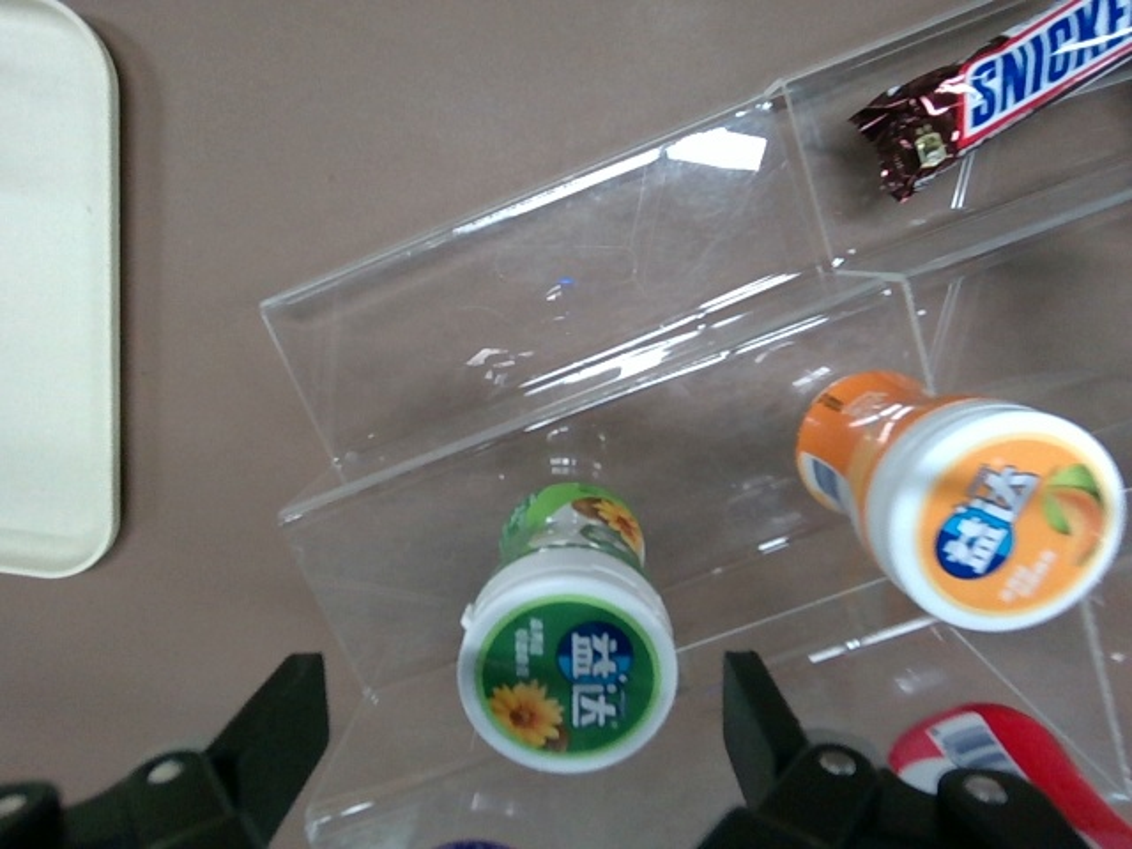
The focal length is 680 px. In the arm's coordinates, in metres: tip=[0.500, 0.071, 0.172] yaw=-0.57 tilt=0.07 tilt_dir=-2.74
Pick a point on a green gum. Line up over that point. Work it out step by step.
Green gum: pixel (570, 651)
Going straight down, the gripper lands at: (535, 637)
Gap right in the image ≈ 0.009 m
Gap up in the image ≈ -0.004 m
Image right, in the arm's axes = (cos(yaw), sin(yaw)) = (cos(-0.57), sin(-0.57)) = (0.842, -0.540)
Image up, in the arm's axes = (-sin(yaw), cos(yaw)) = (0.540, 0.842)
Move = gap right × image right + gap up × image up = 0.009 × (0.842, -0.540) + (-0.004) × (0.540, 0.842) = (0.005, -0.008) m
Goal = tip + move = (0.500, 0.071) + (0.005, -0.008) = (0.505, 0.063) m
Length of the move = √(0.005² + (-0.008)²) = 0.009 m
Already lined up (within 0.02 m)? 0.009 < 0.02, so yes
